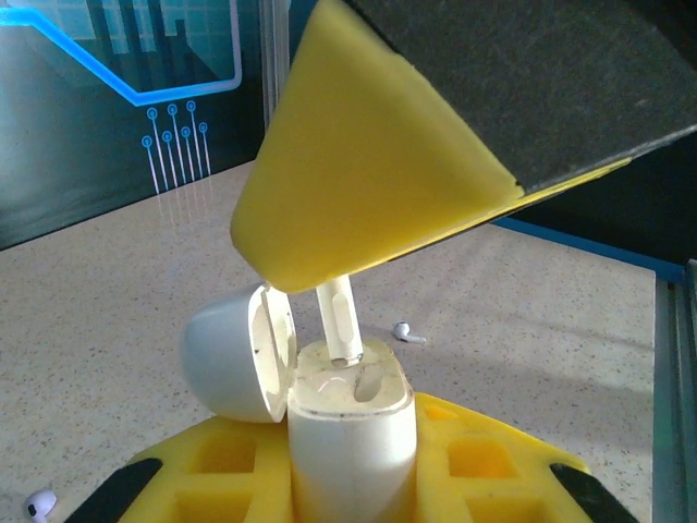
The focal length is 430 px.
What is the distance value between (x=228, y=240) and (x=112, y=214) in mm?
198

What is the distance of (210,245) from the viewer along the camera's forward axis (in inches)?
22.08

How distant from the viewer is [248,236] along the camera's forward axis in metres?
0.065

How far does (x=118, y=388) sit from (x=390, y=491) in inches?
14.28

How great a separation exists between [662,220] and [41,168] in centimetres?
83.1

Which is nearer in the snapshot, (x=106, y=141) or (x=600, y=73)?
(x=600, y=73)

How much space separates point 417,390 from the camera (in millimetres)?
366

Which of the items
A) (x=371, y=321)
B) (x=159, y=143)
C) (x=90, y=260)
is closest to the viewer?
(x=371, y=321)

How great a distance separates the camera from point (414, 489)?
62 mm

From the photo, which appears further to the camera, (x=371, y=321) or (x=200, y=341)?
(x=371, y=321)

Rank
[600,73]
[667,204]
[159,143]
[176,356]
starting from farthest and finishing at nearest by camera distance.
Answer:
1. [159,143]
2. [667,204]
3. [176,356]
4. [600,73]

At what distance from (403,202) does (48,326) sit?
1.560 ft

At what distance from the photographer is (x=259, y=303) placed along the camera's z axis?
0.065 meters

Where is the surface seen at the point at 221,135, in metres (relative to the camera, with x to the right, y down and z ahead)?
(-0.231, -0.228, 0.770)

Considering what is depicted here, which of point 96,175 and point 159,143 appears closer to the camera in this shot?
point 96,175

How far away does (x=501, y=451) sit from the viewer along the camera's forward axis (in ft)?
0.213

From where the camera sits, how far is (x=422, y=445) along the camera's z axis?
66mm

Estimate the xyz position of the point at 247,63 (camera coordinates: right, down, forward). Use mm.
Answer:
(-183, -359, 768)

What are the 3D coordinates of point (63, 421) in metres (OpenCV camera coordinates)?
(-0.220, 0.124, 0.324)

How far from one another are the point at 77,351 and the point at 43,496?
14.9 cm

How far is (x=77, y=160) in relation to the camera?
0.573m

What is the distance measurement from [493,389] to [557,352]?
91mm

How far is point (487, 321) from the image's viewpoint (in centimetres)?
45.1
